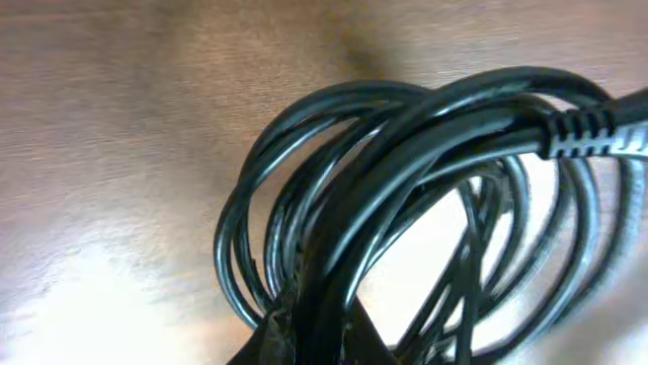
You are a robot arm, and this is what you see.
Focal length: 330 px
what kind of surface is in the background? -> a shiny brown surface, maybe wood
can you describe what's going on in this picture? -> a bundle of black cable is looped up in the middle of the view, with a thicker part close to the camera and a ribbed end at the right. it's over a brownish surface with bright, blurry glare on it.
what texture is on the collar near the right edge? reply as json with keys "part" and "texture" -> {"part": "collar near the right edge", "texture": "ribbed"}
The ribbed plug at [592, 126] — depth? Use a full sentence. -> The range from the camera to the ribbed plug at [592, 126] is 72 mm.
Please tell me the depth of the surface at [544, 135] as seen from the camera. Use a full sentence. -> The surface at [544, 135] is at a depth of 76 mm.
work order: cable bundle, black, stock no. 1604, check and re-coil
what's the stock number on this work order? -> the stock number is 1604.
